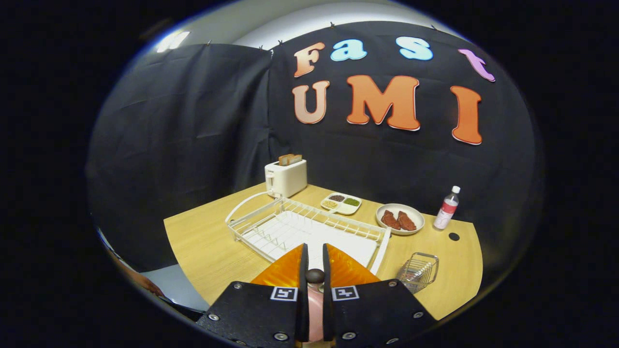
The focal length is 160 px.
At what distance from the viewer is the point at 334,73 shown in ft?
2.194

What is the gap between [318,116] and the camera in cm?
82.5

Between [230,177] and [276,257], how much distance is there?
2.606 feet

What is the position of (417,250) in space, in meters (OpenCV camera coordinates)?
(0.302, 0.238, 0.351)

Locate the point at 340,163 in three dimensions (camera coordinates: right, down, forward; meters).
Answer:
(0.137, -0.104, 0.825)

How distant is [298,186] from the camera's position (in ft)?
2.366

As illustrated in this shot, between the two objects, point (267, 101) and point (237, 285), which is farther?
point (267, 101)

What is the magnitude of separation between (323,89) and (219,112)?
651 mm

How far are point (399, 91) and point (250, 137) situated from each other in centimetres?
93.6

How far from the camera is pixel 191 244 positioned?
0.339 metres

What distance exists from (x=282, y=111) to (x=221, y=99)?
442mm

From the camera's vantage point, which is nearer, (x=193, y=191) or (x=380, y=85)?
(x=380, y=85)

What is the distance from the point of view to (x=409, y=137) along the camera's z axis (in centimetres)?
56.2

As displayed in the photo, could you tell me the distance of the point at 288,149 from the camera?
1.053m

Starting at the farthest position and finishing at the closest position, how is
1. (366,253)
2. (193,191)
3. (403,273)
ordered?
1. (193,191)
2. (366,253)
3. (403,273)

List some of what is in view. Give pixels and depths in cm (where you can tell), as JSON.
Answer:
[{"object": "wire basket", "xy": [419, 270]}, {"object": "toaster", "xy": [286, 178], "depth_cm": 62.3}, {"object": "spoon", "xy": [316, 310]}, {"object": "bottle", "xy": [447, 209], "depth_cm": 39.3}, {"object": "bench", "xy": [203, 246], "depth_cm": 34.5}, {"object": "white dish rack", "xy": [252, 232], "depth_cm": 42.9}]

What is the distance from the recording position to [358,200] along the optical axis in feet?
2.175

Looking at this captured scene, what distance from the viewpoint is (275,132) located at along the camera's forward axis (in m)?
1.061
